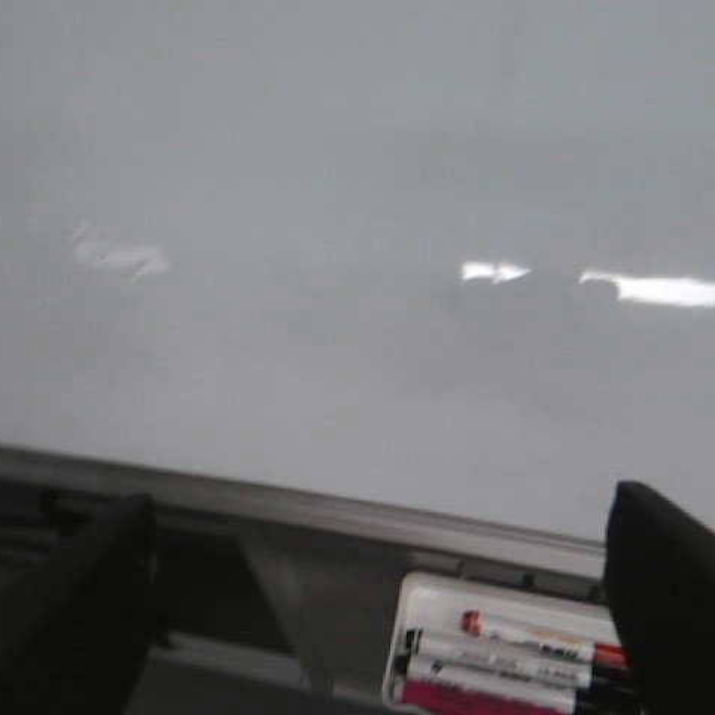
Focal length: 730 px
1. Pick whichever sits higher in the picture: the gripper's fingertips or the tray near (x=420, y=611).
In the picture, the gripper's fingertips appear higher than the tray near (x=420, y=611).
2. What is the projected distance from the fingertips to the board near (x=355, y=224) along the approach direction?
9.0 in more.
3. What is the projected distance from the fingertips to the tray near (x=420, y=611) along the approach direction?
10.9 in more.
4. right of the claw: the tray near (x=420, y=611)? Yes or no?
Yes
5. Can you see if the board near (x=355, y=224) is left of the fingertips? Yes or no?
Yes
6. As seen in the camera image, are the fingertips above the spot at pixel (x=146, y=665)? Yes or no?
Yes.
